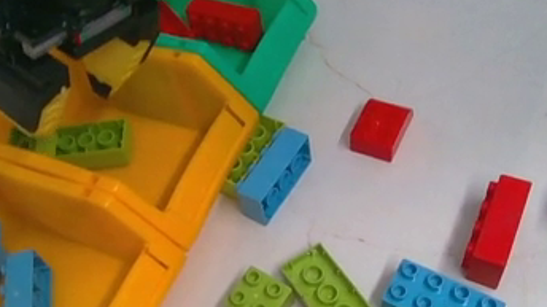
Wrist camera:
- Moving the red lego at (487, 252) the greatest distance sideways to touch a side border, which border, right or left, would it touch?
= left
- If this photo were printed on thin paper and viewed from the printed side, on which side would the red lego at (487, 252) be: right or left?
= right
